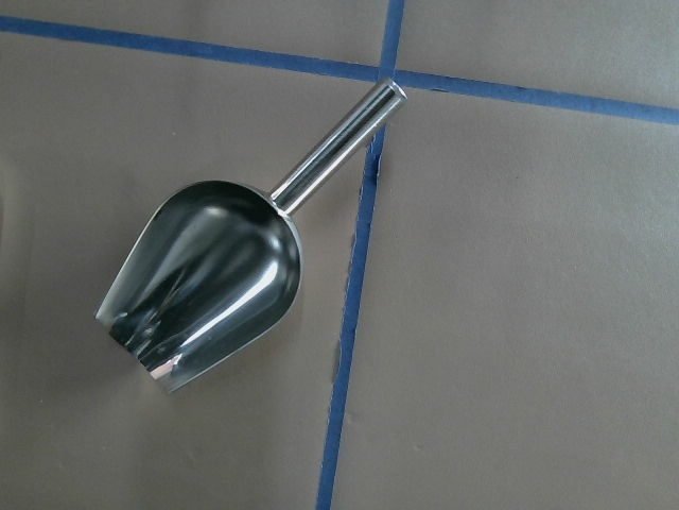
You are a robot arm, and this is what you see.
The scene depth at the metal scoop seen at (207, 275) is 30.0 centimeters.
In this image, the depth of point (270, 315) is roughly 30.1 centimeters.
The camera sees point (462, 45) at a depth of 32.1 centimeters.
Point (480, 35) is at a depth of 32.0 centimeters.
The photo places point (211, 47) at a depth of 32.3 centimeters.
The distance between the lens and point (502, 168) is 32.4 centimeters.
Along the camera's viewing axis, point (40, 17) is 32.3 centimeters out.
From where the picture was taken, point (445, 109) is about 32.3 centimeters away.
